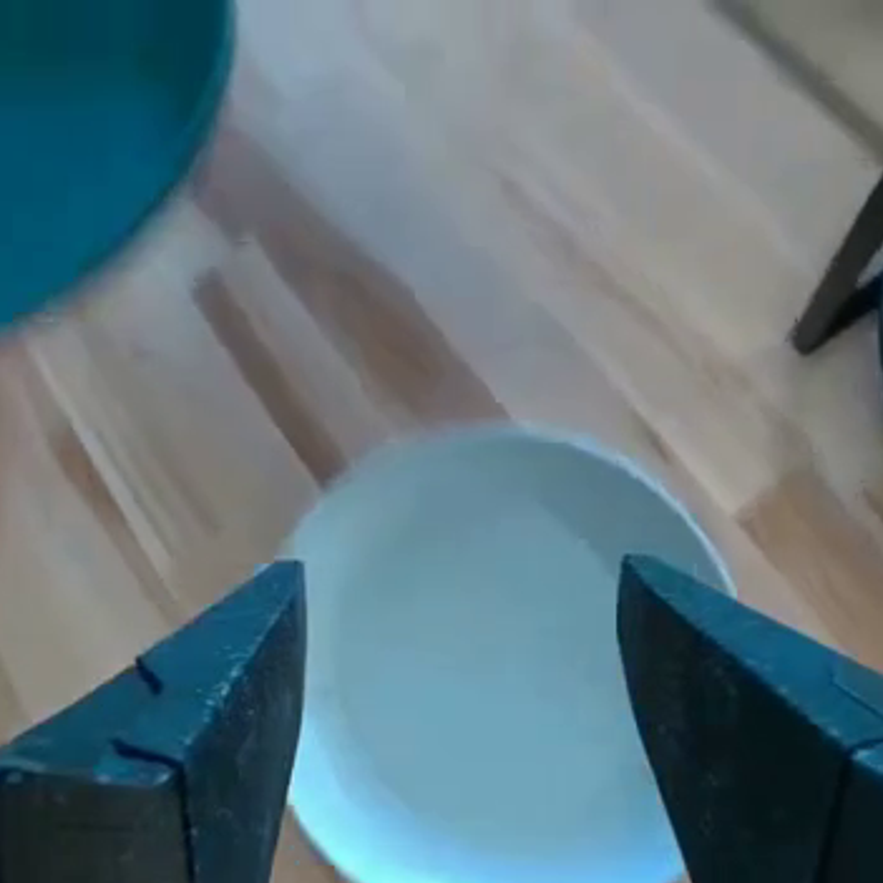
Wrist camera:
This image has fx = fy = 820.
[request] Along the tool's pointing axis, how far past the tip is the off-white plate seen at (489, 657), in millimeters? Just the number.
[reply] 198
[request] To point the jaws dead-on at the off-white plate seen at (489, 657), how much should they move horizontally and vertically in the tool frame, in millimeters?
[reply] right: 31, then down: 146
